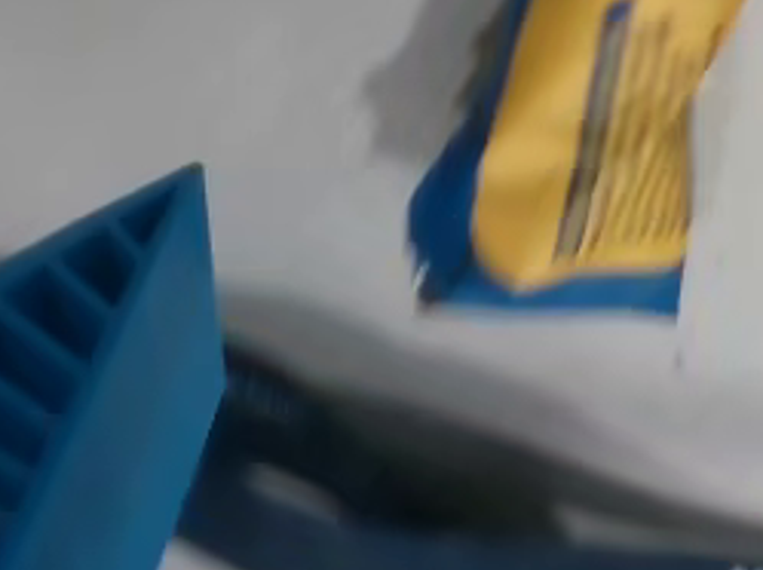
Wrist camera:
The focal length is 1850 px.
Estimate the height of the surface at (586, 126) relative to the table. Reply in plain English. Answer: It's 3.1 cm up.
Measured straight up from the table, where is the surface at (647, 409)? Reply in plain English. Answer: It's 0.0 cm up.
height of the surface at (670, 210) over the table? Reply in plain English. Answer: Its height is 2.5 cm.
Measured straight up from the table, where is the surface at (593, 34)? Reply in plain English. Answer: It's 3.2 cm up.
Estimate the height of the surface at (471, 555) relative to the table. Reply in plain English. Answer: Its height is 1.9 cm.
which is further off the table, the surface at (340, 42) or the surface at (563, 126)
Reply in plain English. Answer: The surface at (563, 126) is higher.
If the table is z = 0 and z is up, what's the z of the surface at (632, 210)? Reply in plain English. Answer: Its height is 2.8 cm.
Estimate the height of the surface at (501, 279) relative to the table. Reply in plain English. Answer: Its height is 2.8 cm.
